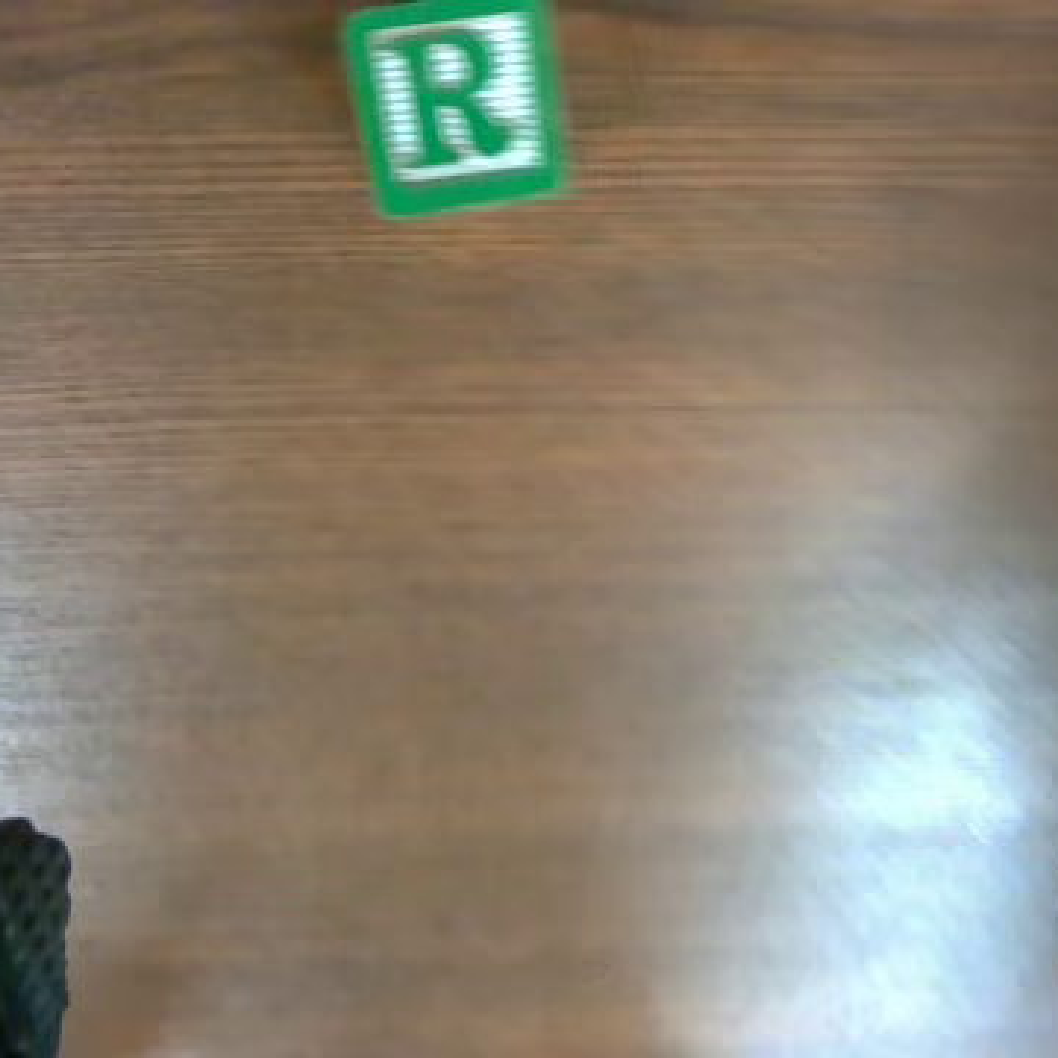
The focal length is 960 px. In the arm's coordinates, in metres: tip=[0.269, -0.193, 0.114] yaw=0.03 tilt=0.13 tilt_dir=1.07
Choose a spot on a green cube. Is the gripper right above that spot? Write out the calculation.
Green cube: at (454, 63)
Where the gripper would land: (494, 501)
Offset right in the image ≈ -0.007 m
Offset up in the image ≈ 0.084 m
Image right, in the arm's axes = (cos(yaw), sin(yaw)) = (cos(0.03), sin(0.03)) = (1.000, 0.030)
Image up, in the arm's axes = (-sin(yaw), cos(yaw)) = (-0.030, 1.000)
Move = offset right * image right + offset up * image up = -0.007 * (1.000, 0.030) + 0.084 * (-0.030, 1.000) = (-0.010, 0.084) m
Target = tip + move = (0.269, -0.193) + (-0.010, 0.084) = (0.259, -0.109) m
Length of the move = sqrt((-0.010)^2 + 0.084^2) = 0.085 m
Lined up (within 0.02 m)? 0.085 >= 0.02, so no
